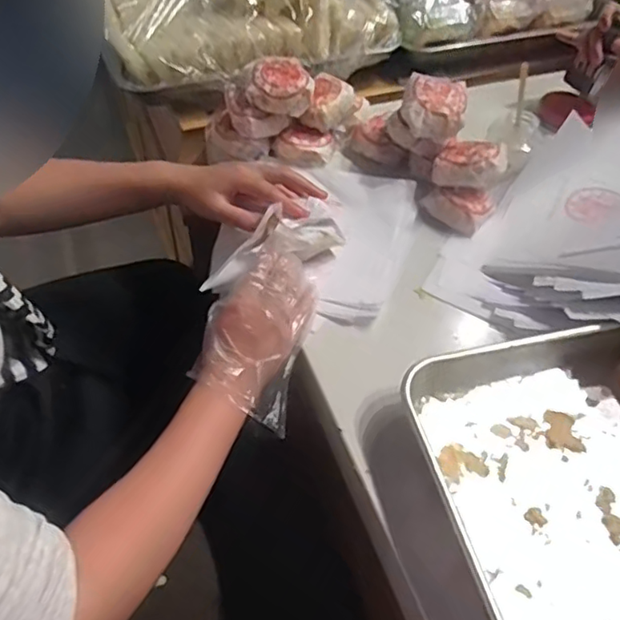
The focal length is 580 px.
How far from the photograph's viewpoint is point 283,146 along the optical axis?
67.0 centimetres

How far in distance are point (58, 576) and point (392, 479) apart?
25.3cm

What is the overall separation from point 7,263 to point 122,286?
48.9 centimetres

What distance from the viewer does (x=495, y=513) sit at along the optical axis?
1.470 ft

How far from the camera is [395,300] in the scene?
0.573 m

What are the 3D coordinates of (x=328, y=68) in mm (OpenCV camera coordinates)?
(25, -317, 758)

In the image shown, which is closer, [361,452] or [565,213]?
[361,452]

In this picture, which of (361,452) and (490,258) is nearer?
(361,452)

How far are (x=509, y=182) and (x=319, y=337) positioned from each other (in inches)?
11.57

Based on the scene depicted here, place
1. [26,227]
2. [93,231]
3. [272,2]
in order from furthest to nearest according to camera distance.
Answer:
1. [93,231]
2. [272,2]
3. [26,227]

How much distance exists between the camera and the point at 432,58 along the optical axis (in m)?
0.816

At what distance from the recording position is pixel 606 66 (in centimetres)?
71.6

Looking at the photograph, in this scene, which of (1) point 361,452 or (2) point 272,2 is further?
(2) point 272,2

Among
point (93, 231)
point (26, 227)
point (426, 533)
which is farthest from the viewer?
point (93, 231)

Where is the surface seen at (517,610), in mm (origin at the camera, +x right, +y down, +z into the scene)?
(146, 211, 405)

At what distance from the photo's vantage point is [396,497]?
47.0 centimetres

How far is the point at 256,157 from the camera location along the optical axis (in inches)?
27.05

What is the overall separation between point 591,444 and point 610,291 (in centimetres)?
13.5

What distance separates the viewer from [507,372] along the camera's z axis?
51.7 cm

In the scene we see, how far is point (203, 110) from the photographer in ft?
2.438

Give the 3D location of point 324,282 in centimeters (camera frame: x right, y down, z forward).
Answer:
(1.5, -2.8, 58.0)

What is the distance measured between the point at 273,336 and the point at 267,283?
4.8 centimetres

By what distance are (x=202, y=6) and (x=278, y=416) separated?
0.549 m
